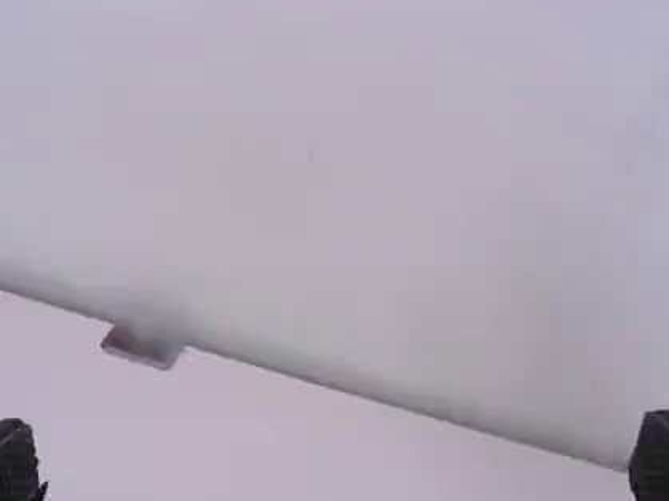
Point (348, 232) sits 19 inches from the camera.
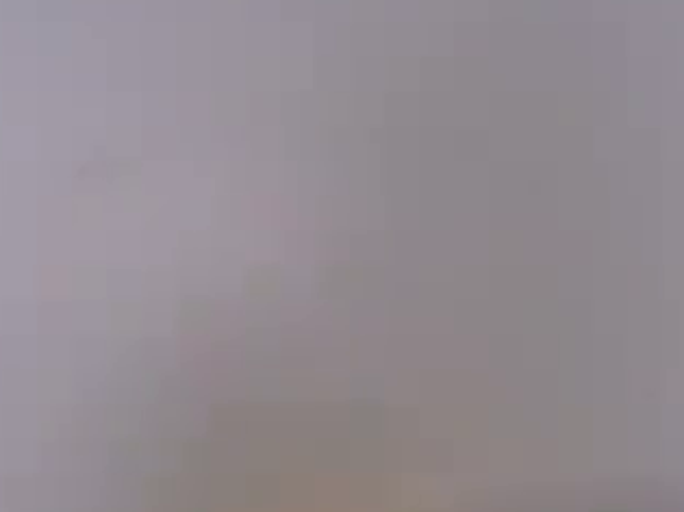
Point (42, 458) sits 4 inches from the camera.
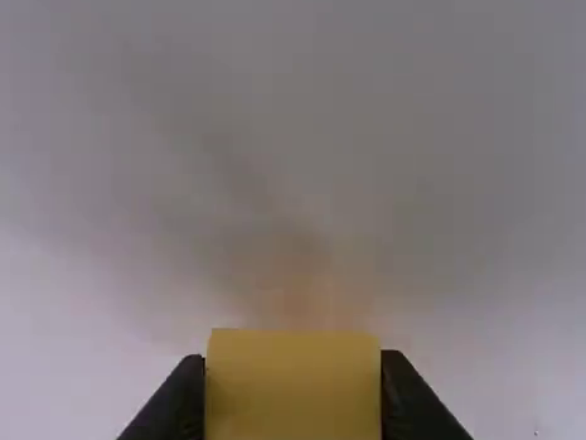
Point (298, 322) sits 5 inches from the camera.
